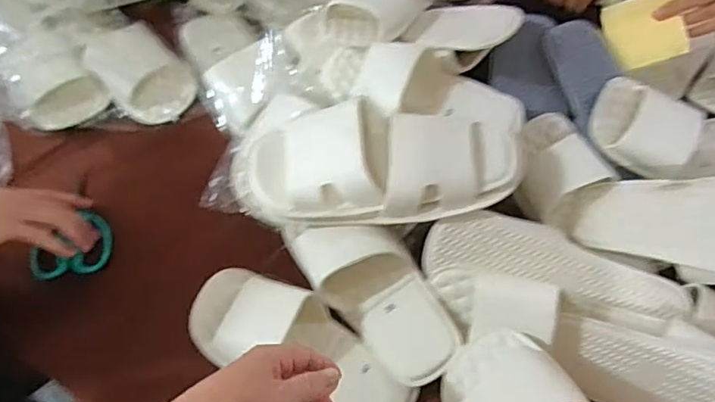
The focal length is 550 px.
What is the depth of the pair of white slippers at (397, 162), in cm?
56.8
